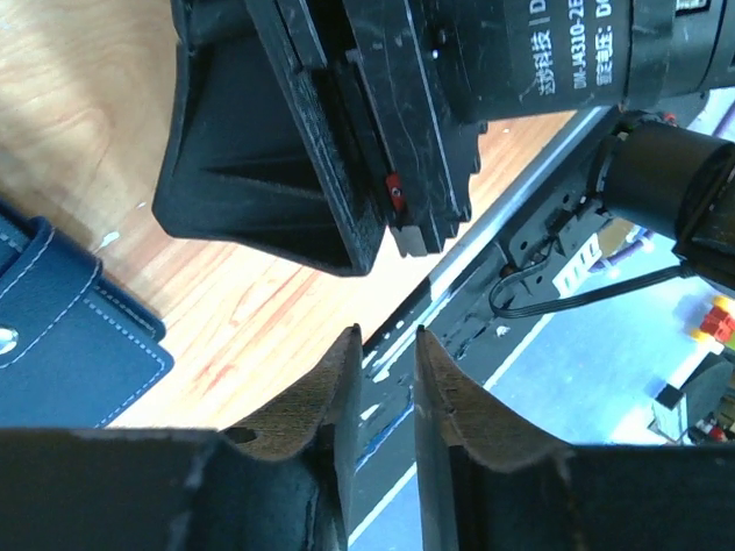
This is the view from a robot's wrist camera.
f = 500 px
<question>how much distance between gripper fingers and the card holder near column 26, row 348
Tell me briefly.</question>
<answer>The distance from the fingertips to the card holder near column 26, row 348 is 10.9 centimetres.</answer>
